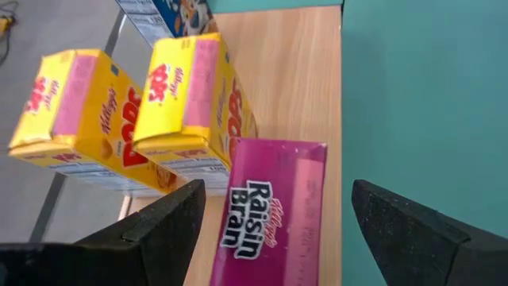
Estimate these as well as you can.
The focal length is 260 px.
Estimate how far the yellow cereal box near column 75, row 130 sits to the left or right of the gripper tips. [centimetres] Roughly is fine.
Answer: 11 cm left
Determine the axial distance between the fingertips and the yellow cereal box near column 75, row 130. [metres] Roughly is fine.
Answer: Roughly 0.04 m
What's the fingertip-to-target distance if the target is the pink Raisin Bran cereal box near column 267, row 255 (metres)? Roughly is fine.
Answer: Roughly 0.03 m
